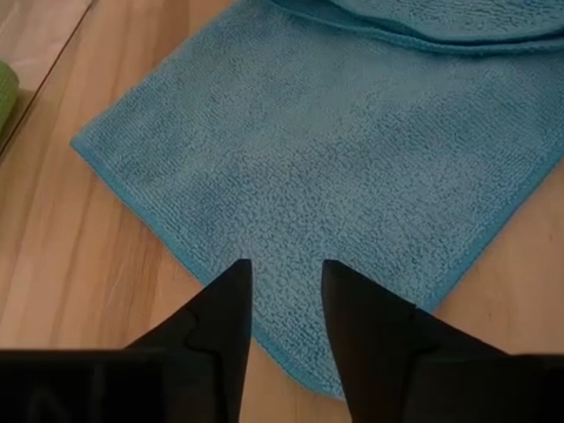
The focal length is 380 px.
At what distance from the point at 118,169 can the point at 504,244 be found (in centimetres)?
19.3

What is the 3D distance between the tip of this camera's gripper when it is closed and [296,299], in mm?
59

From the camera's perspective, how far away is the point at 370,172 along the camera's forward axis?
0.184m

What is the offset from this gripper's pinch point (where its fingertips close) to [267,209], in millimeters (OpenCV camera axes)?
(-11, -21, 76)

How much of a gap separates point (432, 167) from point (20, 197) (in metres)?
0.226

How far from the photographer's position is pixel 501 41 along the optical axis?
18.3 cm

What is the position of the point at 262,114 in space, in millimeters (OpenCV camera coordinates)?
(-11, -53, 208)

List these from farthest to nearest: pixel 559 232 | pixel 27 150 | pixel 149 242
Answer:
pixel 27 150, pixel 149 242, pixel 559 232

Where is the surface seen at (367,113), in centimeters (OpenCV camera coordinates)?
(4.3, -5.0, 19.6)

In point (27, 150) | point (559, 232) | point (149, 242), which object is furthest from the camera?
point (27, 150)

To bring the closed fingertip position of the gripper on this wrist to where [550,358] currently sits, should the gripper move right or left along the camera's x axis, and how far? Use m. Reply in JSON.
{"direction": "right", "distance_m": 0.022}

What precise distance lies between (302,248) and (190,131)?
9.4cm

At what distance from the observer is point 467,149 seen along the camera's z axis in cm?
17.7

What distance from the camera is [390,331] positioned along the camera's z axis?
0.067 metres

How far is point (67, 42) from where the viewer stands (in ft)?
0.862

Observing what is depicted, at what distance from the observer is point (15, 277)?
0.634 ft

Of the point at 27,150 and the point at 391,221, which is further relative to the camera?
the point at 27,150

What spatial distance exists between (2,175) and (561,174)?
298 millimetres

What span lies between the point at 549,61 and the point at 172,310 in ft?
0.682

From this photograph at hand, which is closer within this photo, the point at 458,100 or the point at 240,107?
the point at 458,100

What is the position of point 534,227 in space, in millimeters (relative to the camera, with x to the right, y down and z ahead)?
(105, 7, 164)

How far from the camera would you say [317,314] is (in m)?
0.162

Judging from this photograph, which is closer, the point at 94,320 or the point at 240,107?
the point at 94,320

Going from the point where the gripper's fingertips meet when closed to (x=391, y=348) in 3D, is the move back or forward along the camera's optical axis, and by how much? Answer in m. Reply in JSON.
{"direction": "back", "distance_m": 0.044}

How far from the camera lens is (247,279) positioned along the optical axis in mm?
94

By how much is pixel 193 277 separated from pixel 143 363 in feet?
0.488

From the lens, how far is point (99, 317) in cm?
17.8
